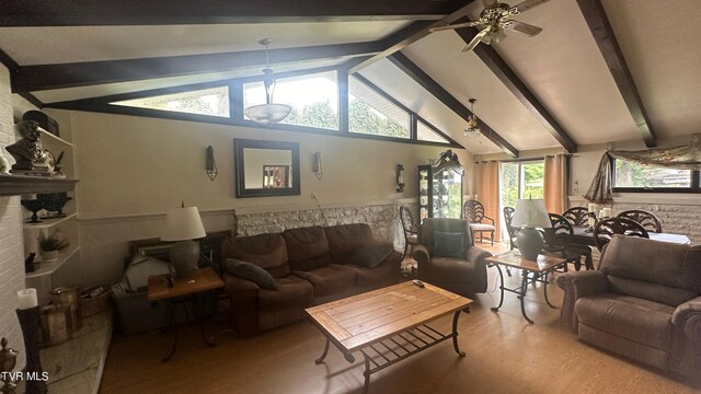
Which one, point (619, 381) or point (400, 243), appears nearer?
point (619, 381)

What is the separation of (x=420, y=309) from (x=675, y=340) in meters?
1.88

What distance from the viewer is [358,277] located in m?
3.64

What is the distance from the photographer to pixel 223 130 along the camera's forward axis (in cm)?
382

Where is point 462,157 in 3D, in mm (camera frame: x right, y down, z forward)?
(2670, -951, 7086)

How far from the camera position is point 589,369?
2.37 m

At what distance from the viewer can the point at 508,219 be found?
5016mm

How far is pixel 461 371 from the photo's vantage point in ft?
7.80

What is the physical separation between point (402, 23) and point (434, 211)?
349 cm

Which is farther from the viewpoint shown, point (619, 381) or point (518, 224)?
point (518, 224)

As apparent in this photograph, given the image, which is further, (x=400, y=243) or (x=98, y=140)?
(x=400, y=243)

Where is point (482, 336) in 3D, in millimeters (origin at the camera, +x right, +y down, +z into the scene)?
(1279, 1353, 2887)

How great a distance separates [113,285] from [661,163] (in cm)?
754

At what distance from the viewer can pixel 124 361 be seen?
8.29 feet

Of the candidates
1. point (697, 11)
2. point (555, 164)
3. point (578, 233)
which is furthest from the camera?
point (555, 164)

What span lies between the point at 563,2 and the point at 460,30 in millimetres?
997

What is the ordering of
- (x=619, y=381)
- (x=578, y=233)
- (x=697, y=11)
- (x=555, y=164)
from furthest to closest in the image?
(x=555, y=164)
(x=578, y=233)
(x=697, y=11)
(x=619, y=381)

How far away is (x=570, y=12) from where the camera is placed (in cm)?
302

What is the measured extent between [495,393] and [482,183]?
5667mm

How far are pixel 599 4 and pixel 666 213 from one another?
12.6ft

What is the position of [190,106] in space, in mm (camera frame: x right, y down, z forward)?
(-1962, -1105, 3643)

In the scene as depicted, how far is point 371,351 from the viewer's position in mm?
2686

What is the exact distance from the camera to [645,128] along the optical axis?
4.40 m
